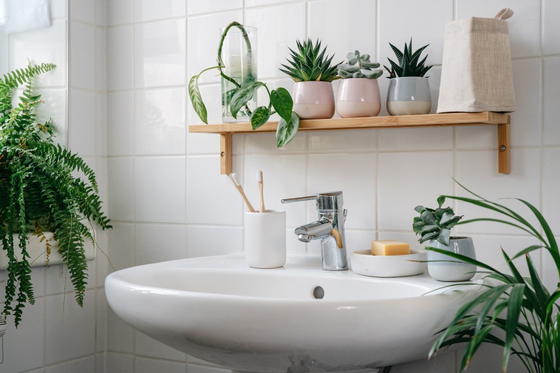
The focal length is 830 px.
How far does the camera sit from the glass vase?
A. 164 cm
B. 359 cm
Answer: A. 164 cm
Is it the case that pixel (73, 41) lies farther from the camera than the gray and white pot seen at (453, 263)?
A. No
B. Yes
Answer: B. Yes
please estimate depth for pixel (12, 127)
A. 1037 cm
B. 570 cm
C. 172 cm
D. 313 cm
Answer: C. 172 cm
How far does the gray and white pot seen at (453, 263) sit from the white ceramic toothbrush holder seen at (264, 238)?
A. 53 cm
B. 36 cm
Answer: B. 36 cm
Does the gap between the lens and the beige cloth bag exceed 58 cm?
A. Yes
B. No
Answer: A. Yes
